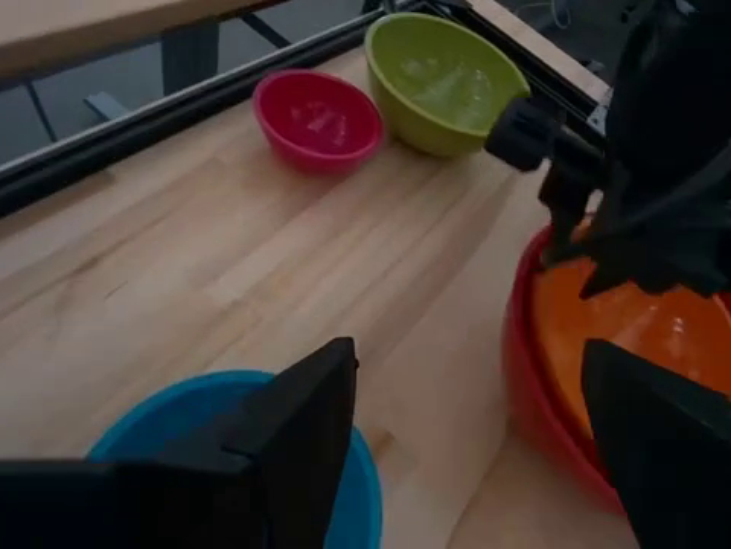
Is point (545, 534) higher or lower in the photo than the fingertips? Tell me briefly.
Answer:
Point (545, 534) is lower in the photo.
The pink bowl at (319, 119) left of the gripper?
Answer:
yes
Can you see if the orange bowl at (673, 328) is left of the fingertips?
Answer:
no
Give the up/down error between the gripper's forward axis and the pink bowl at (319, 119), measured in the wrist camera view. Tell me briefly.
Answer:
Estimate: 3.8 cm up.
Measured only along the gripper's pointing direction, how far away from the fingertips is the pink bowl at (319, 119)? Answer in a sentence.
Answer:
It's 41.5 cm.
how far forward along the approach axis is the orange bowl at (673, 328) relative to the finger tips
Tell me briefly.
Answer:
Estimated 30.8 cm.
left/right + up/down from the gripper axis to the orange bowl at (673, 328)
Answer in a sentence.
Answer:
You'd move 20.4 cm right and 13.9 cm down.
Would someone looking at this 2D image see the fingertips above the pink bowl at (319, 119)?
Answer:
No.
